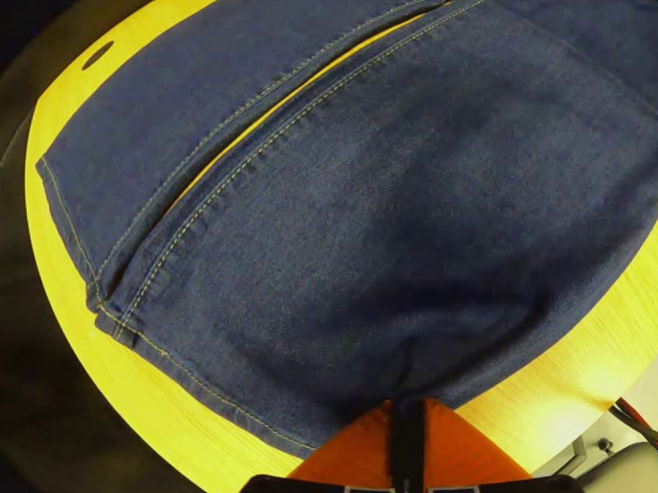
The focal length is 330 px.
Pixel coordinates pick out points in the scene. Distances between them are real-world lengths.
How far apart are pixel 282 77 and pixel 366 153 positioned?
0.066m

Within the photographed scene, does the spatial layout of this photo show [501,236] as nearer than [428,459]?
No

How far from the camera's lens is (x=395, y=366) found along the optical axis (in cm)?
11.4

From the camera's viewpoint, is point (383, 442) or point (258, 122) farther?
point (258, 122)

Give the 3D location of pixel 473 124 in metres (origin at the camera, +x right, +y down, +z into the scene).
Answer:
(0.056, -0.059, 0.114)

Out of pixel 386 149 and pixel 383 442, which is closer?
pixel 383 442

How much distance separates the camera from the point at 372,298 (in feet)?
0.383

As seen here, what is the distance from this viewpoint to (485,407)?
0.103m

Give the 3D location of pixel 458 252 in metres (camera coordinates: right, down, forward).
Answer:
(0.048, 0.002, 0.112)

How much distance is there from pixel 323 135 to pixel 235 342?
0.103 metres

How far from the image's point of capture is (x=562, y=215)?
0.339 ft

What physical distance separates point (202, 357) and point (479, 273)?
0.125 meters

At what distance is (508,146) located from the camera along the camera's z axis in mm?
109

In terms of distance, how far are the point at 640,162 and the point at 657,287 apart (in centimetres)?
7.3

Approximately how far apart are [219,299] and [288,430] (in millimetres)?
70

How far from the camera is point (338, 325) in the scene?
0.118 metres

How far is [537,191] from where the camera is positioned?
10.6cm

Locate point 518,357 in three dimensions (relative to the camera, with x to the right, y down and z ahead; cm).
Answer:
(7.1, 4.9, 10.0)

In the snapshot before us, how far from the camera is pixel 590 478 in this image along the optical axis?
0.219 meters

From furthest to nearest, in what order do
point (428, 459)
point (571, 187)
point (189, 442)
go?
1. point (189, 442)
2. point (571, 187)
3. point (428, 459)

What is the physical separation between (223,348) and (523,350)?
12.4 cm

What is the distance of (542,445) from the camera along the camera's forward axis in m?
0.094

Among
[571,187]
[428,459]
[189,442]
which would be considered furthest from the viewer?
[189,442]
